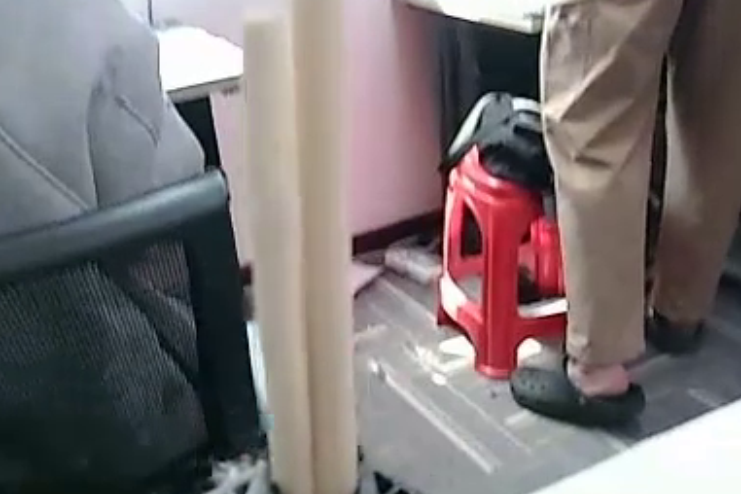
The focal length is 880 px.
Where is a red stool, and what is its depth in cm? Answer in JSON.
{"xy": [520, 234], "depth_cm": 178.2}
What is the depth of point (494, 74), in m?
2.16
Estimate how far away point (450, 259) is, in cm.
201.3
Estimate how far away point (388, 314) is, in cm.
215.2
